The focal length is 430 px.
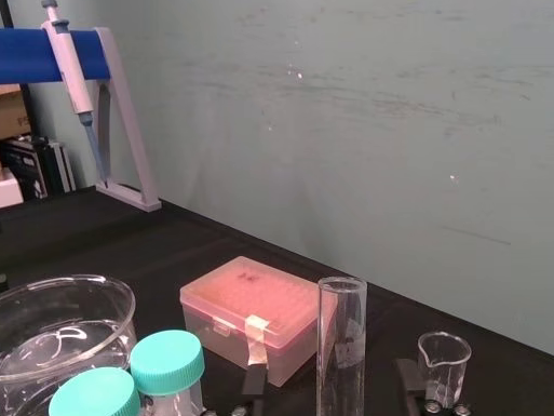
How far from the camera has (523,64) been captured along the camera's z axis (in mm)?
567

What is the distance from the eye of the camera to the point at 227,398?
34.0cm

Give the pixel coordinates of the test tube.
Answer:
(340,374)

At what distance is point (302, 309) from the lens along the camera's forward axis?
355mm

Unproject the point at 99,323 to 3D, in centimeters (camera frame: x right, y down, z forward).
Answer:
(-11.5, 7.5, 28.1)

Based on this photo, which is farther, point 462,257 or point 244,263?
point 462,257

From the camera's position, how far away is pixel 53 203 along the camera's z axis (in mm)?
759

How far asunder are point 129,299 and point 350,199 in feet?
2.067

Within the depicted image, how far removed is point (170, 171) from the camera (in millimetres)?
1258

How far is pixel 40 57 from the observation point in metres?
0.604

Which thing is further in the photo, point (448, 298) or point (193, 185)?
point (193, 185)

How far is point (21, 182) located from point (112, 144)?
57.1cm

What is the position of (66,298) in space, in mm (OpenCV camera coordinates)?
(-135, 59, 280)

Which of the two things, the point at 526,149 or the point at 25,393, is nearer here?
the point at 25,393

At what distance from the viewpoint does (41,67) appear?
0.605 m

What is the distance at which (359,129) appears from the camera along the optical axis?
779 mm

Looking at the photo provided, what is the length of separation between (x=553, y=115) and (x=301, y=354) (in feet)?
1.576

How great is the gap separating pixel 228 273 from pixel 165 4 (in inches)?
33.91
